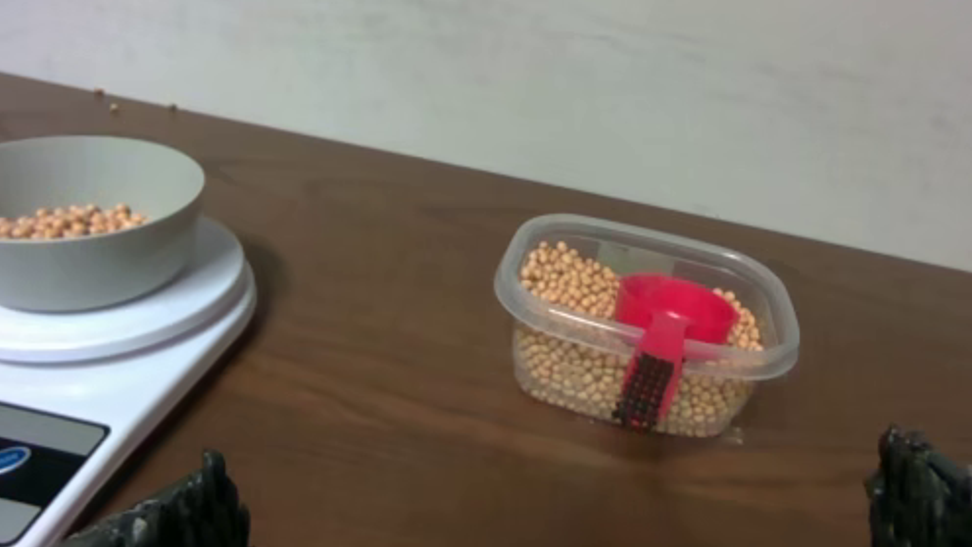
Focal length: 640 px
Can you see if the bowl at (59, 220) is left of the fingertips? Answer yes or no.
Yes.

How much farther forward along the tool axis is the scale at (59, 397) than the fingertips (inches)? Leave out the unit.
6.2

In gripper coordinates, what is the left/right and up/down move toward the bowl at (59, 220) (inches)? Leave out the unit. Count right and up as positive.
[-10.0, -1.4]

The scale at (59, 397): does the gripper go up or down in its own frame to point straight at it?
down

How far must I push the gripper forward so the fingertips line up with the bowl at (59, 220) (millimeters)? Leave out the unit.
240

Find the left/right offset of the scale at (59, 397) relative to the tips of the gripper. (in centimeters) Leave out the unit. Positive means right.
-21.2

